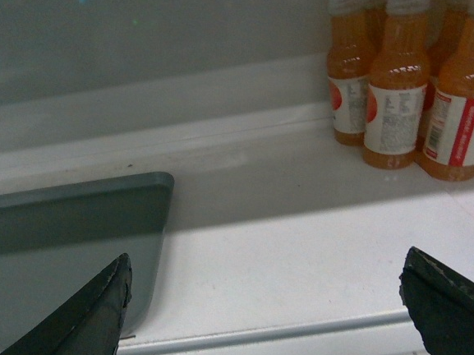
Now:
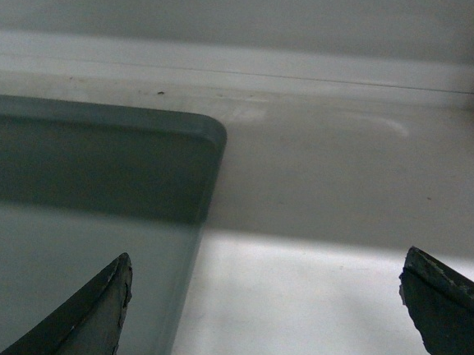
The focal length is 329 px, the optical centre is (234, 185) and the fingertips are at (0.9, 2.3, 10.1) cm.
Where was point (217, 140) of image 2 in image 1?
[168, 183]
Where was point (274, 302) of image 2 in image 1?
[218, 259]
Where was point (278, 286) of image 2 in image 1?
[218, 251]
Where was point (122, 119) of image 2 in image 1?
[106, 186]
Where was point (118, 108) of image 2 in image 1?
[102, 180]
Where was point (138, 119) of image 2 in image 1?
[116, 184]
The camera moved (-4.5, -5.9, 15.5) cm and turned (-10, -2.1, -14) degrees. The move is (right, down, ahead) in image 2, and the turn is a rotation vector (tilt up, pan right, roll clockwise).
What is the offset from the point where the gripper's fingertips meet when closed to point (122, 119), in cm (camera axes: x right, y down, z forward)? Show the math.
Same point in image 1: (106, 186)
Lens distortion: small
With the camera's turn undone = (106, 186) rotated by (10, 2.1, 14) degrees = (127, 99)
Disparity in y = 99 - 119 = -20 px
Pixels from centre = 99 - 185 = -86 px
Depth = (focal length * move down - pixels from centre * move ahead) / disparity = (329 * (-5.9) - (-86) * 15.5) / (-20) = (-1941.1 - (-1333)) / (-20) = -608.1 / (-20) = 30.4 cm
Right of the camera = (x - centre x) * depth / focal length = (122 - 234) * 30.4 / 329 = -10.3 cm
Down from the camera = (y - centre y) * depth / focal length = (119 - 185) * 30.4 / 329 = -6.1 cm
From the fingertips = (right, down, depth) - fingertips = (-10.3, -6.1, 30.4) - (0.9, 2.3, 10.1) = (-11.2, -8.4, 20.3) cm
Between the fingers? no
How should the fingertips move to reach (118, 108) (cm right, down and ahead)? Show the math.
Same point in image 1: (102, 180)
Lens distortion: small
With the camera's turn undone = (102, 180) rotated by (10, 2.1, 14) degrees = (125, 92)
Disparity in y = 92 - 108 = -16 px
Pixels from centre = 92 - 185 = -93 px
Depth = (focal length * move down - pixels from centre * move ahead) / disparity = (329 * (-5.9) - (-93) * 15.5) / (-16) = (-1941.1 - (-1441.5)) / (-16) = -499.6 / (-16) = 31.2 cm
Right of the camera = (x - centre x) * depth / focal length = (118 - 234) * 31.2 / 329 = -11.0 cm
Down from the camera = (y - centre y) * depth / focal length = (108 - 185) * 31.2 / 329 = -7.3 cm
From the fingertips = (right, down, depth) - fingertips = (-11.0, -7.3, 31.2) - (0.9, 2.3, 10.1) = (-11.9, -9.6, 21.1) cm
Between the fingers? no
